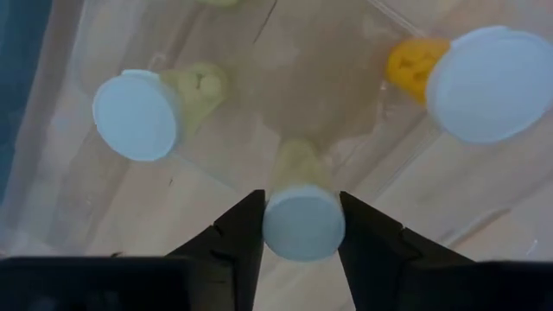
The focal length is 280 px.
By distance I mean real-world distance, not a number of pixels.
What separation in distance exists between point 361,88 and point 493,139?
0.07 meters

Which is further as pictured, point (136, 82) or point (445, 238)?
point (445, 238)

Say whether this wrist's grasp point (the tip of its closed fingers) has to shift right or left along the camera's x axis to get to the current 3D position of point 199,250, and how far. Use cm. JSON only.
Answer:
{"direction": "left", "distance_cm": 2.8}

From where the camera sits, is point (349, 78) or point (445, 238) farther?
point (445, 238)

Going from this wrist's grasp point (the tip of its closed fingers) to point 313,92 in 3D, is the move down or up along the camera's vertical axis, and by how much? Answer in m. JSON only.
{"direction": "up", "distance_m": 0.049}

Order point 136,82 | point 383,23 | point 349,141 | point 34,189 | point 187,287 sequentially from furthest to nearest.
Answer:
point 34,189 > point 349,141 > point 383,23 > point 136,82 > point 187,287

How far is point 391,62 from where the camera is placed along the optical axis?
0.373 ft

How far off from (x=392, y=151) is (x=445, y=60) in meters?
0.08

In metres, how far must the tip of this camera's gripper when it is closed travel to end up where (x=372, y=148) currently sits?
0.05

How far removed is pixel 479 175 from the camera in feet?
0.45

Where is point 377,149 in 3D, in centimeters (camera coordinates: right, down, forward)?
(4.8, -0.4, 13.6)

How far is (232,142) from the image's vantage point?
14.3cm

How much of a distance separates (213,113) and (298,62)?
0.05 meters

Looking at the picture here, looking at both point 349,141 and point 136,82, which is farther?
point 349,141

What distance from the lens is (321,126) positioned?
0.442 feet

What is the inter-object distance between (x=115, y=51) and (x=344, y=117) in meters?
0.11

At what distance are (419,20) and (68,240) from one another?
24.3 centimetres

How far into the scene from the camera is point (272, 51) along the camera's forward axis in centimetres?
12.2

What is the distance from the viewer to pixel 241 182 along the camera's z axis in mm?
154

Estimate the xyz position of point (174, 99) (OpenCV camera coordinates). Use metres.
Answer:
(-0.025, -0.014, 0.067)

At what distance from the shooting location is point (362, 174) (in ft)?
0.47

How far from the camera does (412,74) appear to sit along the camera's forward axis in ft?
0.30

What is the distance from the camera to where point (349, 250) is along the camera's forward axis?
8.7cm

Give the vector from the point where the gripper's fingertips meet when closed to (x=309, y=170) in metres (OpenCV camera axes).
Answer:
(0.000, -0.015, -0.015)

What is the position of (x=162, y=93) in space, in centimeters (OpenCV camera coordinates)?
(-2.7, -1.5, 6.5)

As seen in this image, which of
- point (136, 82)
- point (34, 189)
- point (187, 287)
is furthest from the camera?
point (34, 189)

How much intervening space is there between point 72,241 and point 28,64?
117mm
